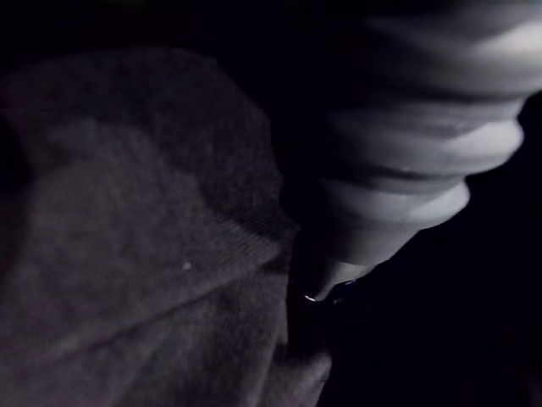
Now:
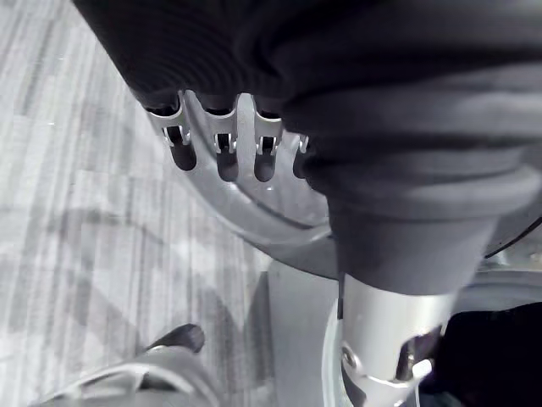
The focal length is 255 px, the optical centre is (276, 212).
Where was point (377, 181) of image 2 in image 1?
moved
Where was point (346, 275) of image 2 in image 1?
on the gripper
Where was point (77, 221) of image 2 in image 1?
out of view
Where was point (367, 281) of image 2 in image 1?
on the gripper
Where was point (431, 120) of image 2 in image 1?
moved
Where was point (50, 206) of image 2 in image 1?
out of view
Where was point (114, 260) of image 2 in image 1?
out of view
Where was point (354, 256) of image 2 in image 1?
on the gripper
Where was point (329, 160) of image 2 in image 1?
on the gripper
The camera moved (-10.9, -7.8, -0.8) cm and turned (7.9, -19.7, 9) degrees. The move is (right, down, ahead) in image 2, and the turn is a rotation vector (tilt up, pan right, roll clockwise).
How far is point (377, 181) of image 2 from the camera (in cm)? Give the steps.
Match in image 1: it moved, so can't triangulate
Depth ≈ 6.2 cm
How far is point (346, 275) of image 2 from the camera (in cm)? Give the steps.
Match in image 1: it moves with the camera, so can't triangulate
Depth ≈ 9.4 cm
